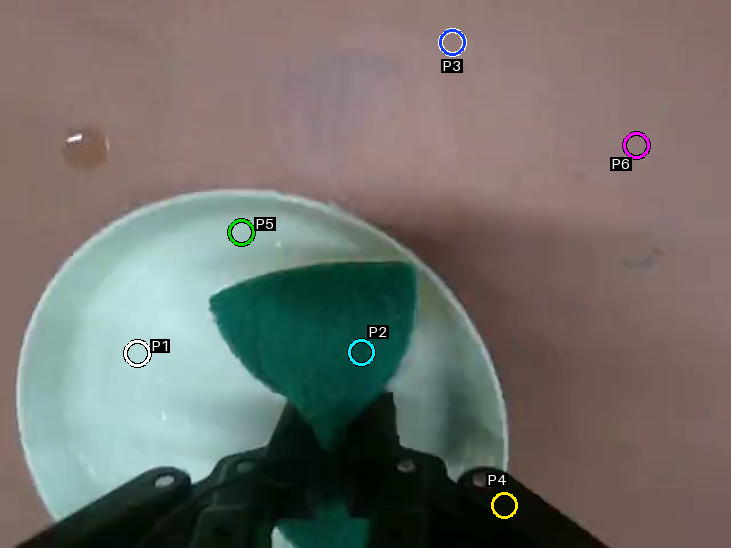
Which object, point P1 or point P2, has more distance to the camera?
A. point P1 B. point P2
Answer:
A. point P1
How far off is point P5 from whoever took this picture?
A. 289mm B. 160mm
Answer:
B. 160mm
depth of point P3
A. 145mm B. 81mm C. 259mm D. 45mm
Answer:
A. 145mm
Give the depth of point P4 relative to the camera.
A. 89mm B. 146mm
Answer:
A. 89mm
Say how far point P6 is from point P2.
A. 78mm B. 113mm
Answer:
B. 113mm
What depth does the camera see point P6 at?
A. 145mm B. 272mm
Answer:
A. 145mm
